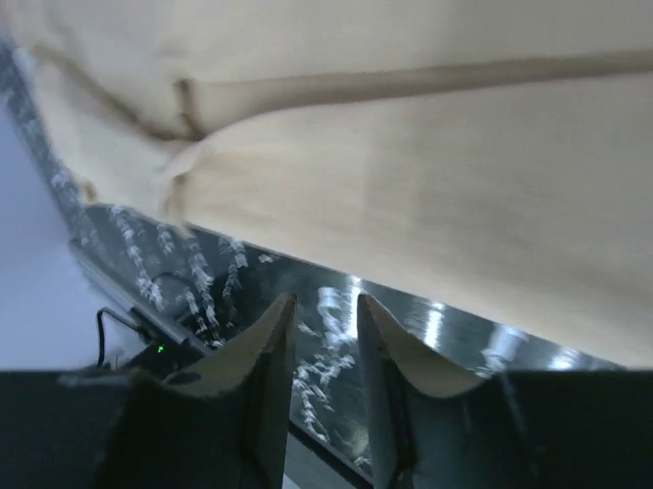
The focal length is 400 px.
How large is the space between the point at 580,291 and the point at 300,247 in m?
0.14

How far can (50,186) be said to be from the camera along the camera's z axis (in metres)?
0.57

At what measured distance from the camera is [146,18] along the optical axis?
215 mm

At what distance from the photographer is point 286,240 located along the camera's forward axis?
0.753ft

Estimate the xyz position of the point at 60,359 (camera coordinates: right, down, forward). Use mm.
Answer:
(-521, 213, 763)

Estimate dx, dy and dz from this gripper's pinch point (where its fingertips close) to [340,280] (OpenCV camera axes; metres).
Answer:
(0.007, -0.001, 0.082)

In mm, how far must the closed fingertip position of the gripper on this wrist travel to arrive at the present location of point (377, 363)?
56

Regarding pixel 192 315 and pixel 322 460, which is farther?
pixel 192 315

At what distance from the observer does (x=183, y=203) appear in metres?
0.28

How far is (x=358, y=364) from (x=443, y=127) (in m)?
0.17

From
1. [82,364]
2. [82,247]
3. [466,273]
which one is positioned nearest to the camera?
[466,273]

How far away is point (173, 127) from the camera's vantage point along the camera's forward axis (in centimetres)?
24.2

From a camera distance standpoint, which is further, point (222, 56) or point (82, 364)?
point (82, 364)

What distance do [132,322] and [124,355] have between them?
0.21 m

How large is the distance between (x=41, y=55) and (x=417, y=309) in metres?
0.36

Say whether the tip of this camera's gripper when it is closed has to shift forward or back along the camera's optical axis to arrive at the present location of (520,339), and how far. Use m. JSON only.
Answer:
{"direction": "forward", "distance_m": 0.020}

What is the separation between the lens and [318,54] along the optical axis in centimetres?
15.9

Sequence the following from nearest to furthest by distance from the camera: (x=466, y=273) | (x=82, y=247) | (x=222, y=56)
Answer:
(x=466, y=273)
(x=222, y=56)
(x=82, y=247)

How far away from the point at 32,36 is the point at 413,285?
0.35m

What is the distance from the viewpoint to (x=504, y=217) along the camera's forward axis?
14.4 centimetres

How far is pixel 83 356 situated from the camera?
79.9 centimetres

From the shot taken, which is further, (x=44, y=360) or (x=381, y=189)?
(x=44, y=360)

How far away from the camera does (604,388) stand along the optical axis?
0.03 meters

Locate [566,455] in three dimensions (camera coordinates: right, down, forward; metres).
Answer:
(0.018, 0.016, 0.030)

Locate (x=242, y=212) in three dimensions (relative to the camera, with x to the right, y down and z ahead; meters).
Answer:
(-0.053, -0.022, 0.242)

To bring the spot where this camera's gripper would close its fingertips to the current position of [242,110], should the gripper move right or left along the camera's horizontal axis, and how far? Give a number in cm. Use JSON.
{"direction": "left", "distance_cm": 4.4}

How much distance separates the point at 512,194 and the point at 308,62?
0.10m
